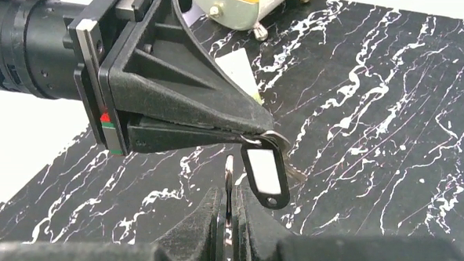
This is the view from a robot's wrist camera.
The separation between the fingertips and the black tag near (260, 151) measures 28 millimeters.
